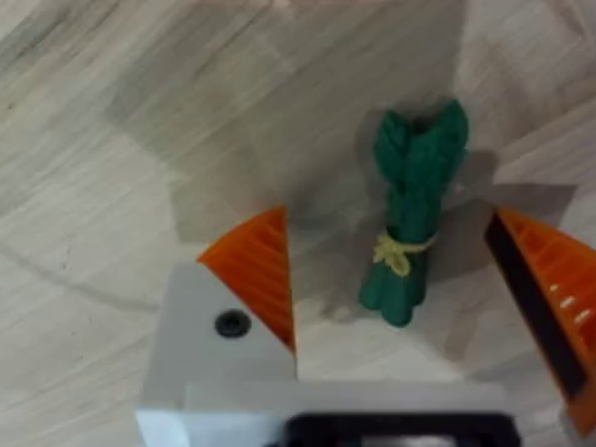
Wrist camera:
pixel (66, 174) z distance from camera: 18.8 centimeters
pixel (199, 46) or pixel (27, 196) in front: pixel (199, 46)
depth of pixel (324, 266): 21.8 centimeters
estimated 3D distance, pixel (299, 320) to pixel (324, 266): 3.5 centimeters
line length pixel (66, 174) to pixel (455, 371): 22.4 centimeters
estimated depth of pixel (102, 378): 24.7 centimeters
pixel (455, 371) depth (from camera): 25.7 centimeters
